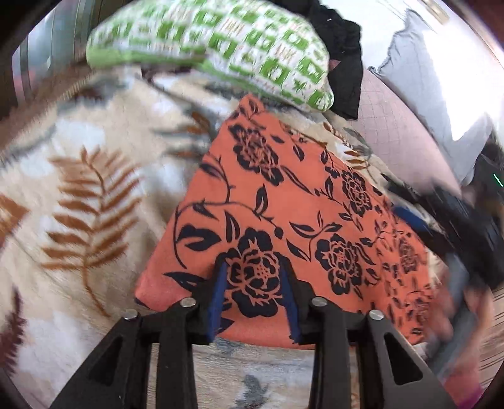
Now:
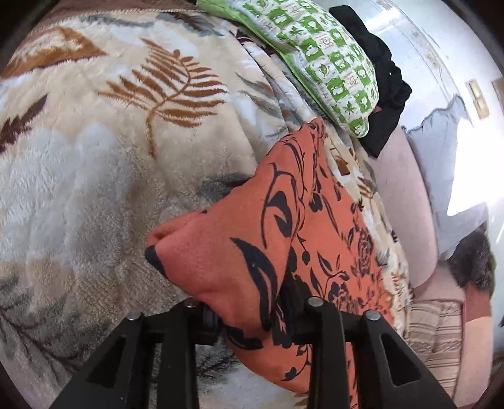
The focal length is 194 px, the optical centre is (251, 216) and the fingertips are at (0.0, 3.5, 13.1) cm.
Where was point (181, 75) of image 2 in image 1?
[94, 186]
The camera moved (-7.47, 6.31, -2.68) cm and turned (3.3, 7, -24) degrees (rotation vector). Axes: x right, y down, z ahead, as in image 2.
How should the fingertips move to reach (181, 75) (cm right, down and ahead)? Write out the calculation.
Match in image 1: (94, 186)
Lens distortion: too large to triangulate
Depth ≈ 15.6 cm
Right of the camera ≈ -7.4 cm
Down from the camera ≈ -15.1 cm
From the fingertips = (right, down, depth) - fingertips = (-7.4, -15.1, 15.6) - (0.0, 3.5, 13.1) = (-7.4, -18.6, 2.5) cm
Between the fingers? no
